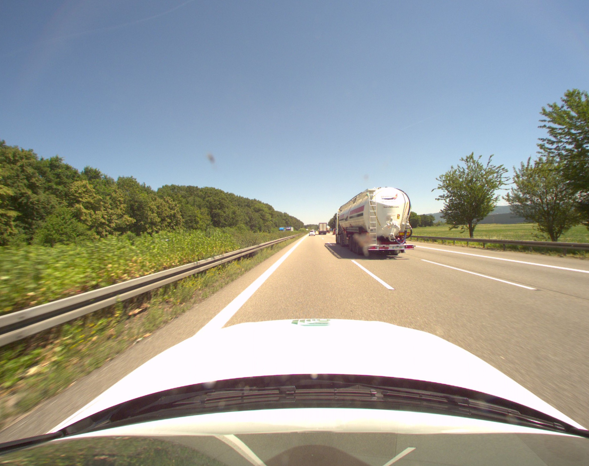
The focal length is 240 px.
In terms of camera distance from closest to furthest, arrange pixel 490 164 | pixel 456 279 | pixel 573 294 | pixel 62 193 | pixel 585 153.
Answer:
pixel 573 294 → pixel 456 279 → pixel 585 153 → pixel 490 164 → pixel 62 193

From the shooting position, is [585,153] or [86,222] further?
[86,222]

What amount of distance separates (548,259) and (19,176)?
54132 mm

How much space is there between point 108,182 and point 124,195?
833 cm

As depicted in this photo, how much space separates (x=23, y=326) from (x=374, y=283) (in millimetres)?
6472

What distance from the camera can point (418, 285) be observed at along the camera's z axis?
6.25m

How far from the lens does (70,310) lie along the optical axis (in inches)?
130

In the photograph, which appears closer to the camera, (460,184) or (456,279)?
(456,279)

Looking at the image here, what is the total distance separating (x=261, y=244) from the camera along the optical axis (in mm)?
14682

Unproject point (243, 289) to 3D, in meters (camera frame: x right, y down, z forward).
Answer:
(-1.33, 1.46, 6.43)

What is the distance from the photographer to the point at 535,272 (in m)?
7.68

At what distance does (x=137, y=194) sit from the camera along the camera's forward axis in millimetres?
53084

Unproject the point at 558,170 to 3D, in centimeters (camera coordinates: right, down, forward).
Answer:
(1903, -440, 1603)

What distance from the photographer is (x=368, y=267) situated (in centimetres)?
940

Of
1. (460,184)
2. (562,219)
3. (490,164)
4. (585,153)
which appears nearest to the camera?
(585,153)

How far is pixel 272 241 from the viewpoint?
62.0 ft

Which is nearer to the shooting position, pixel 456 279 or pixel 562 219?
pixel 456 279

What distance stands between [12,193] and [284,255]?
122 ft

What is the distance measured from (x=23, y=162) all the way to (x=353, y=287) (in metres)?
48.2

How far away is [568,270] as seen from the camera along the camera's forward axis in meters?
7.79

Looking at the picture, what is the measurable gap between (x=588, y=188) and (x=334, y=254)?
17.1 m

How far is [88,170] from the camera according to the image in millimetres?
48506

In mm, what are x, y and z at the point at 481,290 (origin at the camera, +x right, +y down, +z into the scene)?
(4528, 1382, 5562)
